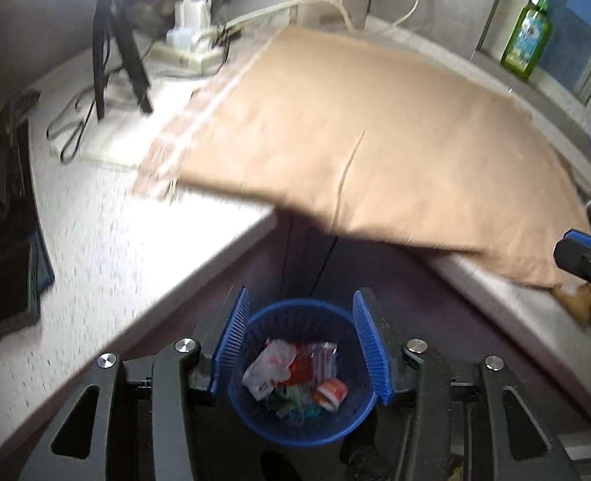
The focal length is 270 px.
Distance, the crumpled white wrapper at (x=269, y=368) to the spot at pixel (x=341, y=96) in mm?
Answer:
472 mm.
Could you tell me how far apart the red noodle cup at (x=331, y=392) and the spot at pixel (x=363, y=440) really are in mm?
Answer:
416 mm.
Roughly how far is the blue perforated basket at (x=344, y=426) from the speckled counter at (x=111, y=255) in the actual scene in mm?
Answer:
403 mm.
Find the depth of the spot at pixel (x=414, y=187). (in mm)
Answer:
250 mm.
